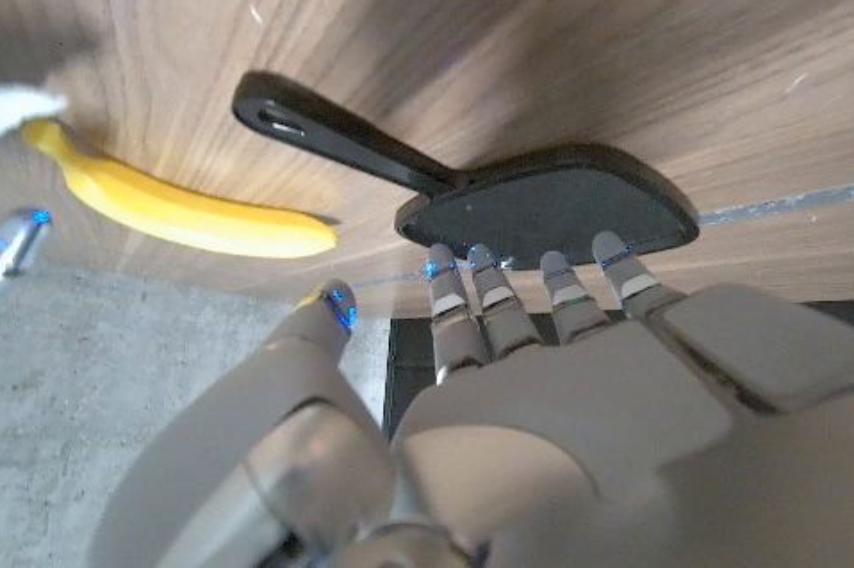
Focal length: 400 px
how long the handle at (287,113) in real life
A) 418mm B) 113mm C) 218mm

B) 113mm

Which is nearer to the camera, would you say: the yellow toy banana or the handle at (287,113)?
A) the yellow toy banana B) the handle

B) the handle

